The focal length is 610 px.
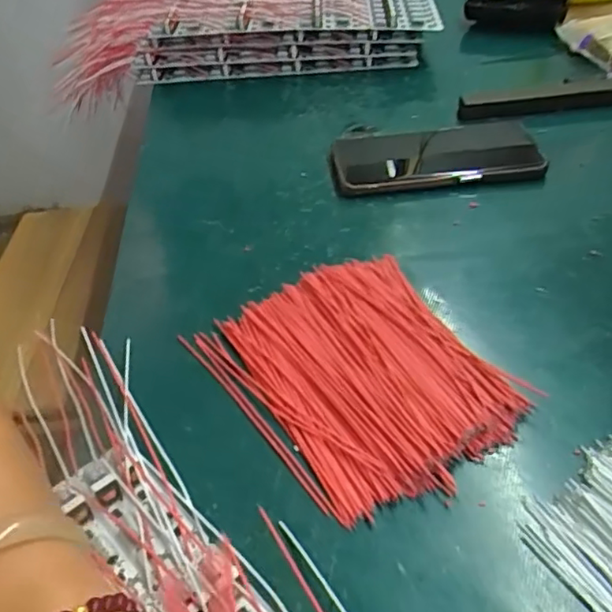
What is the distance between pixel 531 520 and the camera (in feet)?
0.91

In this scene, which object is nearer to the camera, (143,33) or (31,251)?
(143,33)

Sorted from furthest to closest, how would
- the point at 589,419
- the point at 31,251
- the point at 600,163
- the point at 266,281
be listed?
1. the point at 31,251
2. the point at 600,163
3. the point at 266,281
4. the point at 589,419

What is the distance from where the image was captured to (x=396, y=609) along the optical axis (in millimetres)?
253

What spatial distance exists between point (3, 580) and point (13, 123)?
1.45 m

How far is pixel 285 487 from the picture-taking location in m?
0.30

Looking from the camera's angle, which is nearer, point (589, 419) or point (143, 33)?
point (589, 419)

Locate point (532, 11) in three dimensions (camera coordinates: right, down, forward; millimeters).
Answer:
(245, -319, 656)

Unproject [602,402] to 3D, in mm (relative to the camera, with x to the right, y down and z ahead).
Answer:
(155, 51, 318)

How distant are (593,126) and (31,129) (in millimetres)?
1301

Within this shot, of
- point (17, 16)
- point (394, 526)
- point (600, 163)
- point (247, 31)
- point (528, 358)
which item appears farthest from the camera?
point (17, 16)

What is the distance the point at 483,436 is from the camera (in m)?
0.30

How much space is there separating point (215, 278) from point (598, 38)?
0.45 meters

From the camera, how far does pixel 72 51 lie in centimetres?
67.8

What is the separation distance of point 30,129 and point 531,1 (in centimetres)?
118.0

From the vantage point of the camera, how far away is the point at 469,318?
378mm

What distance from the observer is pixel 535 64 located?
608 mm

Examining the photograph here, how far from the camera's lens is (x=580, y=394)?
0.32 m

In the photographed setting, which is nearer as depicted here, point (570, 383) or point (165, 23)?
point (570, 383)

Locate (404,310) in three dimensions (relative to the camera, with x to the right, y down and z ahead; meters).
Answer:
(0.058, 0.003, 0.358)

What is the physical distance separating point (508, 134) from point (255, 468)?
0.36 m

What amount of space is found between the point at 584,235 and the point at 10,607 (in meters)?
0.39

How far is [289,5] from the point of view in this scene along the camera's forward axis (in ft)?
2.07
